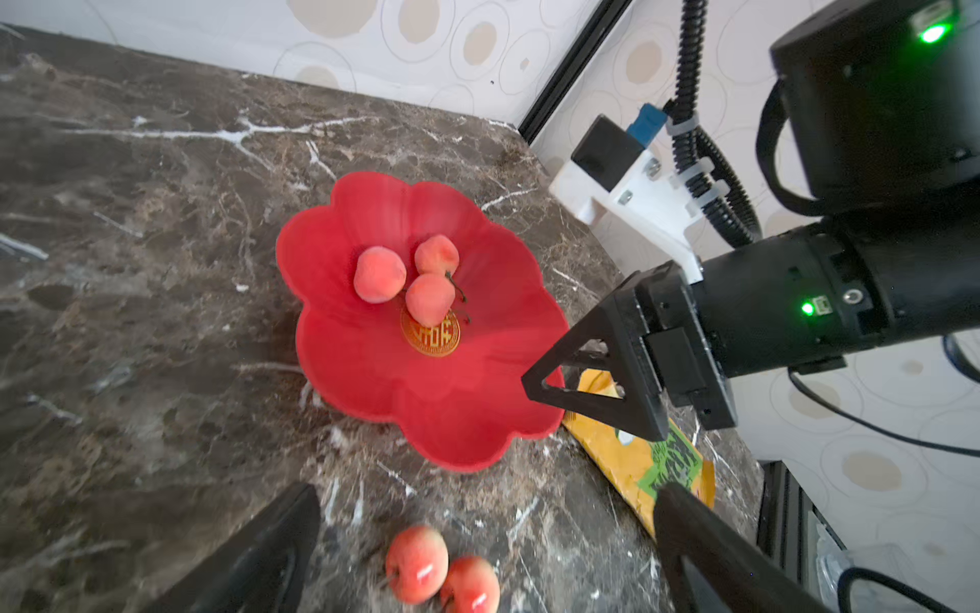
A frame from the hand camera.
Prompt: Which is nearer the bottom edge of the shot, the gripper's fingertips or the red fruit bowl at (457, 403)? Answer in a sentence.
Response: The gripper's fingertips are closer to the bottom edge than the red fruit bowl at (457, 403).

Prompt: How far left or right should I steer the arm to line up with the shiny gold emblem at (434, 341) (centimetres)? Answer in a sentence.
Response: Lining my fingers up with the shiny gold emblem at (434, 341) takes a sideways move of 4.6 cm left.

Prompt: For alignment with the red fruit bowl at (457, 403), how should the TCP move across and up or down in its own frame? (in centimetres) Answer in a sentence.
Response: It's 2.3 cm left and 10.8 cm down in the gripper's frame.

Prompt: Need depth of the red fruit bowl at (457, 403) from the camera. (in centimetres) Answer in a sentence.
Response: Relative to the camera, the red fruit bowl at (457, 403) sits at a depth of 28.4 cm.

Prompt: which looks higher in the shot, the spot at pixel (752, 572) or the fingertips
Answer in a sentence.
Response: In the shot, the fingertips appear higher than the spot at pixel (752, 572).

